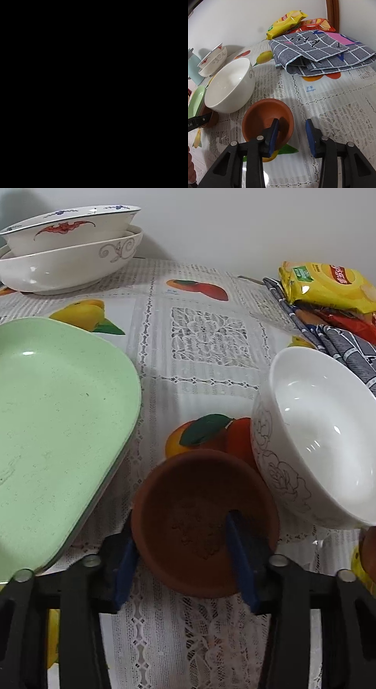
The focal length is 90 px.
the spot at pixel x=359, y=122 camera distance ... 9.0 centimetres.
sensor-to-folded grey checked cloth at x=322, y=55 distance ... 15.4 centimetres.
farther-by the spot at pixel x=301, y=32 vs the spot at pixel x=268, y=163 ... 12.4 centimetres.
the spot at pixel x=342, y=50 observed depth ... 15.3 centimetres.
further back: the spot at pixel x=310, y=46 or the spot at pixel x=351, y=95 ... The spot at pixel x=310, y=46.
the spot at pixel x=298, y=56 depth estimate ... 12.6 centimetres.
